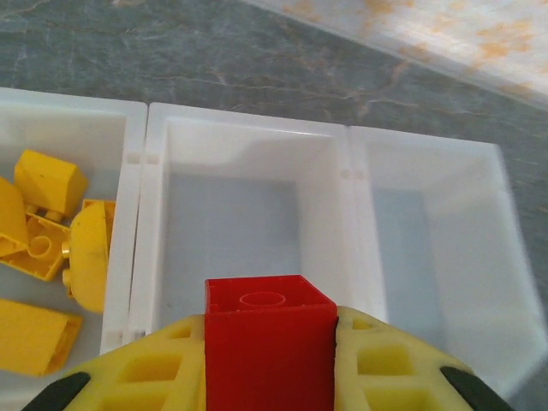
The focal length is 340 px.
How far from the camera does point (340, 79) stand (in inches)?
13.13

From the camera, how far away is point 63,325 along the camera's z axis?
0.182 metres

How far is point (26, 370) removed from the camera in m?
0.173

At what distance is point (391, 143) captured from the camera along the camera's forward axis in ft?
0.723

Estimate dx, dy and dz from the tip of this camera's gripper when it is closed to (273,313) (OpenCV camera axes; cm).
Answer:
(0.0, -1.2, -2.2)

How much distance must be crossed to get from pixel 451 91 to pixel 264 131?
0.275 meters

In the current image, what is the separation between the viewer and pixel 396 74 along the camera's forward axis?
13.98 inches

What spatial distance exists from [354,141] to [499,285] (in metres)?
0.140

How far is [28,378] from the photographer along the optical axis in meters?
0.197

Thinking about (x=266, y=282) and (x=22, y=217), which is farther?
(x=22, y=217)

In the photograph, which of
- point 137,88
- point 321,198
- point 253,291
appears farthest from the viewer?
point 137,88

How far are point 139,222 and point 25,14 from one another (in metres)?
0.237

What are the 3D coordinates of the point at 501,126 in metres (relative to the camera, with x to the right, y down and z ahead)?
(0.257, -0.089, 0.371)

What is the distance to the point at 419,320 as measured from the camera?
0.884 feet

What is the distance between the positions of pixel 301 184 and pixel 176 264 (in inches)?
4.34

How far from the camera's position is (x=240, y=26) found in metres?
0.323

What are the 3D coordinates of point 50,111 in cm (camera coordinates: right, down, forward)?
(-11.6, -5.0, 17.6)

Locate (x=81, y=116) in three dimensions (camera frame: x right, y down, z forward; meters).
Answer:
(-0.101, -0.049, 0.180)

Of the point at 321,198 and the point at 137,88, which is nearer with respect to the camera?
the point at 321,198

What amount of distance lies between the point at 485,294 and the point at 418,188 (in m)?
0.101

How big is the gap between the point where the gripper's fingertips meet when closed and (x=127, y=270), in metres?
0.094

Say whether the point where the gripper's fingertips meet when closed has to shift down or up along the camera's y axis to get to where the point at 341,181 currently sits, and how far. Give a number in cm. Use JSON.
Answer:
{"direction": "up", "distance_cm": 5.0}

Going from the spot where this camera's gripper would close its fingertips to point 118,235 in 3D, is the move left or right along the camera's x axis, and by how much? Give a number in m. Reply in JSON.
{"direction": "left", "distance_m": 0.074}

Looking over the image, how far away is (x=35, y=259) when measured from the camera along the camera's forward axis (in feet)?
0.640

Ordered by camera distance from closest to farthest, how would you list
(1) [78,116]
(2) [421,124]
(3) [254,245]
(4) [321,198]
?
(1) [78,116]
(4) [321,198]
(3) [254,245]
(2) [421,124]

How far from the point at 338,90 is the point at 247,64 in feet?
0.301

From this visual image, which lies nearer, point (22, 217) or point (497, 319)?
point (22, 217)
